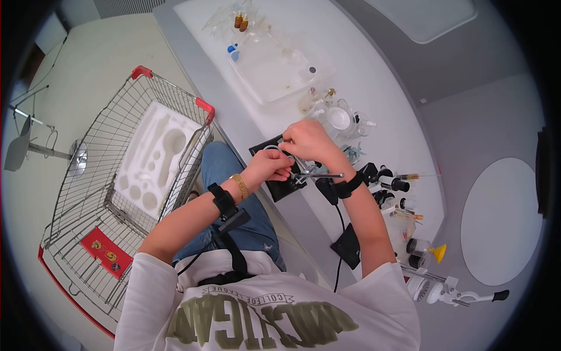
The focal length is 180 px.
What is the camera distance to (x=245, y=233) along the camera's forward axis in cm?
45.7

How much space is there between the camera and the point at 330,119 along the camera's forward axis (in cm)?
56.3

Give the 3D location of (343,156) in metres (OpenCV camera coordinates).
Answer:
(0.142, -0.035, 0.360)

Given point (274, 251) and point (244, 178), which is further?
point (274, 251)

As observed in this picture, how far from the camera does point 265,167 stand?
387 mm

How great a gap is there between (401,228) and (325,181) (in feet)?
2.55

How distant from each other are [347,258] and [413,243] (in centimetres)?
59.6

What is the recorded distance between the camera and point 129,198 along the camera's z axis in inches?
23.92

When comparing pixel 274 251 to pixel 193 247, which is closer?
pixel 193 247

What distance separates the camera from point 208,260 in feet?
1.11

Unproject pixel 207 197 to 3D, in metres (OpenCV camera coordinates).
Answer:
(-0.131, 0.046, 0.329)

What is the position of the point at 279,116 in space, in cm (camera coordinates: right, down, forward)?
(1.2, -20.1, 61.7)

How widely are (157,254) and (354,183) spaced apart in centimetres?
40.0

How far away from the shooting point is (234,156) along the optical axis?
24.94 inches

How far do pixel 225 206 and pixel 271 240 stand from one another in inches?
8.60

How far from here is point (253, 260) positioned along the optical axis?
36.8 centimetres

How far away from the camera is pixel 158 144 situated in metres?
0.63

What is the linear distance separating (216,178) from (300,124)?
0.35 meters

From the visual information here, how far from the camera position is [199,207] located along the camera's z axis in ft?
1.02

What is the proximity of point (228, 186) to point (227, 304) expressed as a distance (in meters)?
0.22
